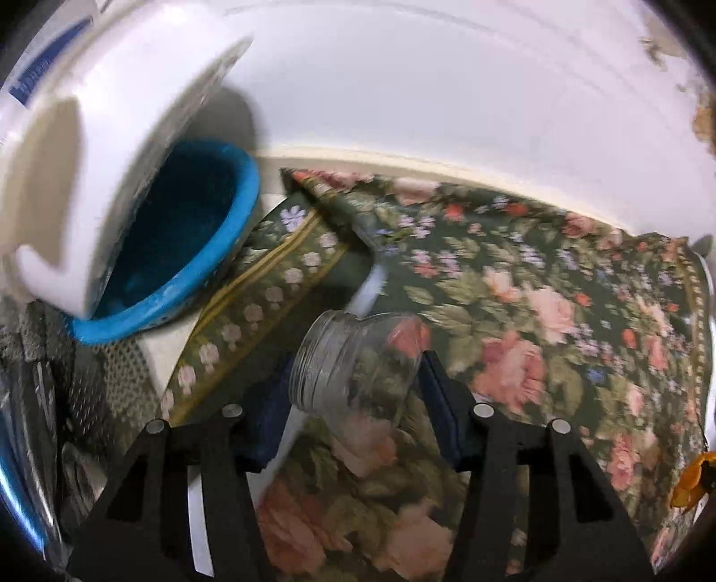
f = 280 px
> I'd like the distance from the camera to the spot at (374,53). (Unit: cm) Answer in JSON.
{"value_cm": 13.4}
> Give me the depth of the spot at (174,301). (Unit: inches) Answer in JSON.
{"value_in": 4.1}
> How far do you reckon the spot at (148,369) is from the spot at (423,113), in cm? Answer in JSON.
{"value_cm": 25.8}
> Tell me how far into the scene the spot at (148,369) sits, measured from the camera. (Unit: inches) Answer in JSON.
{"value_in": 5.1}
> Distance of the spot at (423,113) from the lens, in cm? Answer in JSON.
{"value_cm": 17.2}
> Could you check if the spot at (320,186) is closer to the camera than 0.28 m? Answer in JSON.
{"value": true}
